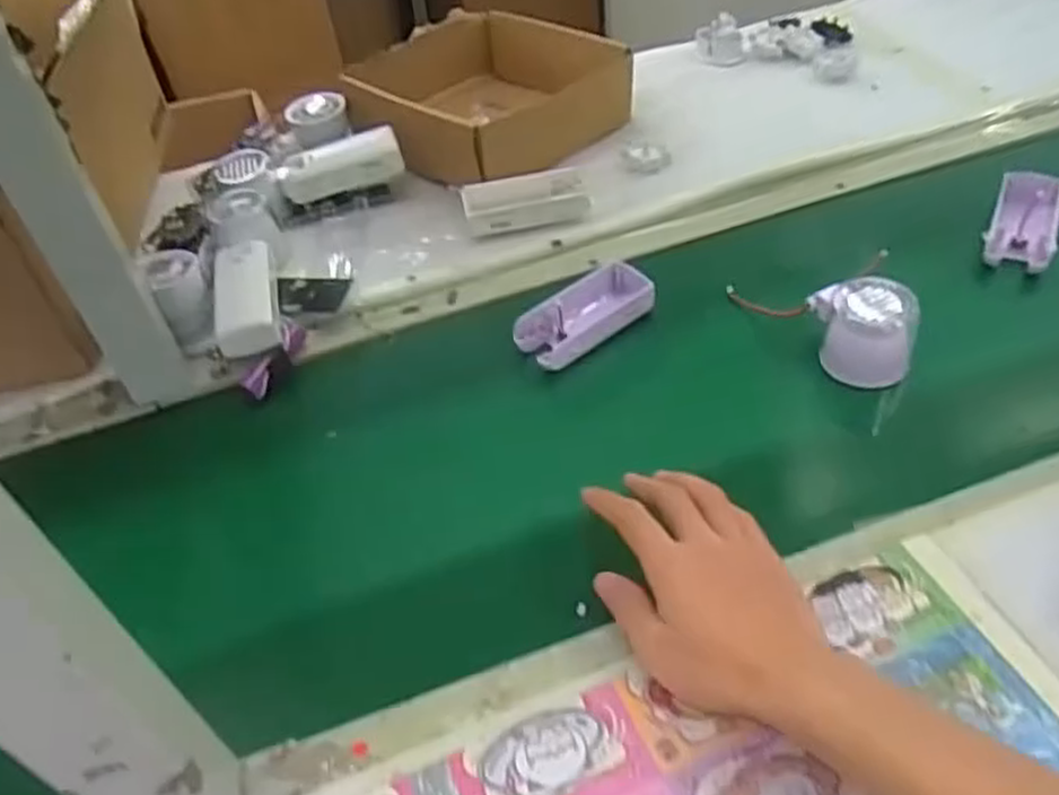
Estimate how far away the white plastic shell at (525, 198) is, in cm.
74.3
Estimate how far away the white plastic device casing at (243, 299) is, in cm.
67.7
